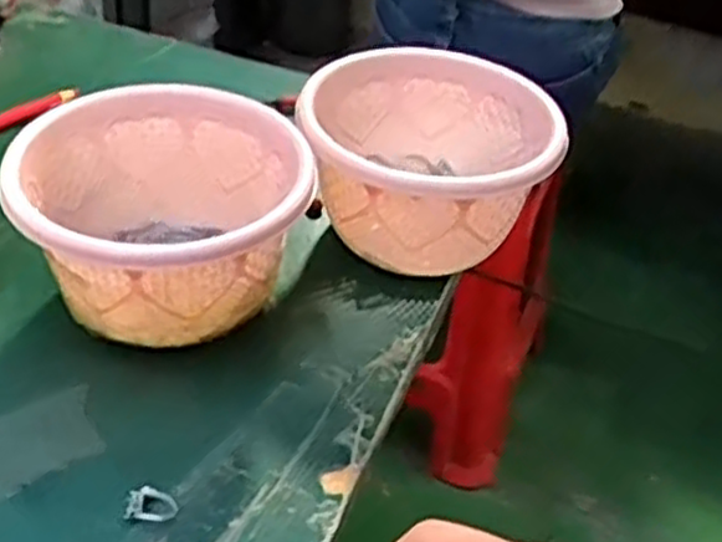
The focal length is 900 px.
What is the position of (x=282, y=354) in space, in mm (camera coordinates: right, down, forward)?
(-41, 44, 475)

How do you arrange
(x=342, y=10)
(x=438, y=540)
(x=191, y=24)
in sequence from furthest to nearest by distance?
(x=342, y=10), (x=191, y=24), (x=438, y=540)

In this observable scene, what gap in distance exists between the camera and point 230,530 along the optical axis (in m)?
0.390

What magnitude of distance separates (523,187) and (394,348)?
0.109 metres

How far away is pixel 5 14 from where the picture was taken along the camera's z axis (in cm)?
69.6

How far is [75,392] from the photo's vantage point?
442 millimetres

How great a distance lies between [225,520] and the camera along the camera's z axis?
0.394 m

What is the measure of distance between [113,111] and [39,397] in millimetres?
158

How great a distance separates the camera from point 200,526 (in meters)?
0.389

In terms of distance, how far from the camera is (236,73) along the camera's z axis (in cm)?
67.4

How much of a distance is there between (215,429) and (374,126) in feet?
0.761

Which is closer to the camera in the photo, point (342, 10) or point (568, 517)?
point (568, 517)

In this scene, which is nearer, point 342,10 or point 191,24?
point 191,24

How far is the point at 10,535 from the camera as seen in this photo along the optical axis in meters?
0.380

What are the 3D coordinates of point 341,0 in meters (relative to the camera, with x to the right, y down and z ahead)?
(-0.048, -0.657, 2.195)

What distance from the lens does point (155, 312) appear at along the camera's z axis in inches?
16.84

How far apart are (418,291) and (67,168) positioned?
0.666 feet

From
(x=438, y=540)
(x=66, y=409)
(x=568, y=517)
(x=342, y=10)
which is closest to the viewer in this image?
(x=438, y=540)

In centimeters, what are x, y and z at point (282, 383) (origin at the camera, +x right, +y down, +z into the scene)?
(-3.9, 5.7, 45.4)

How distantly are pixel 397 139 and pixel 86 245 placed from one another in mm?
243

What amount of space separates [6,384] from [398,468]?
833 mm

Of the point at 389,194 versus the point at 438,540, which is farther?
the point at 389,194

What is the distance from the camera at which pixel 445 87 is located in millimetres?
553
